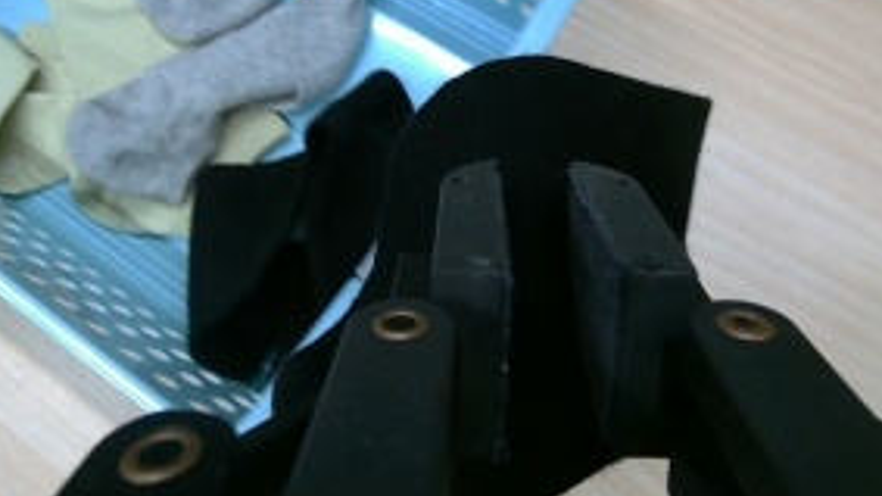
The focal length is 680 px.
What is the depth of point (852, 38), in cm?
31.0
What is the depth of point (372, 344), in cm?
6.8
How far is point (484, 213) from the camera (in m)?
0.092
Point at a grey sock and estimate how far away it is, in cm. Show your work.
Position in the image: (144, 132)
Opposite edges: (89, 176), (365, 18)
Span in the image = sqrt((365 - 89)^2 + (176 - 18)^2) = 318 px
Physical span: about 13.5 cm
Depth = focal length * physical span / span in the image = 680 * 13.5 / 318 = 28.9 cm
